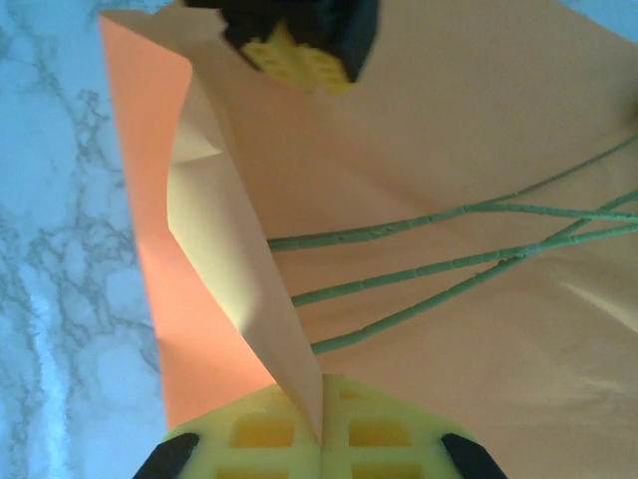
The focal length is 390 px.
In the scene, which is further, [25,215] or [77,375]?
[25,215]

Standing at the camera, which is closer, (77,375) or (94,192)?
(77,375)

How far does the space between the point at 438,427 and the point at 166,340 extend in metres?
0.174

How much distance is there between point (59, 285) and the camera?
209 millimetres

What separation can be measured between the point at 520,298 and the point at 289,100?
20.2 cm

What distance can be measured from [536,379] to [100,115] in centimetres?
32.0

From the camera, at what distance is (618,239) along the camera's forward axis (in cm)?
28.7

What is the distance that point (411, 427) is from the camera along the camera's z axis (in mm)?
67

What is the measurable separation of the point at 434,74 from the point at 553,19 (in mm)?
156

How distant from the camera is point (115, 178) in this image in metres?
0.234

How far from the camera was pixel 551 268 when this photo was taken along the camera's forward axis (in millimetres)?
270

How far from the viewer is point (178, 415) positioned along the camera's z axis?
197 millimetres

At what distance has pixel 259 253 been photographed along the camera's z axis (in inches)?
3.16

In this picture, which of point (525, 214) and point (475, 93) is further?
point (475, 93)

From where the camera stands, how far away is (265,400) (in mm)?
76

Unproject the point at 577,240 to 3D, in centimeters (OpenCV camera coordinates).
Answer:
(18.3, -0.1, 27.5)

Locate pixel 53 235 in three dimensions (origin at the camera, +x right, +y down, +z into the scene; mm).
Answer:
(-148, -4, 217)

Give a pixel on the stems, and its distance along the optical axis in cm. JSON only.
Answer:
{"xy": [431, 267], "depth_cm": 25.1}
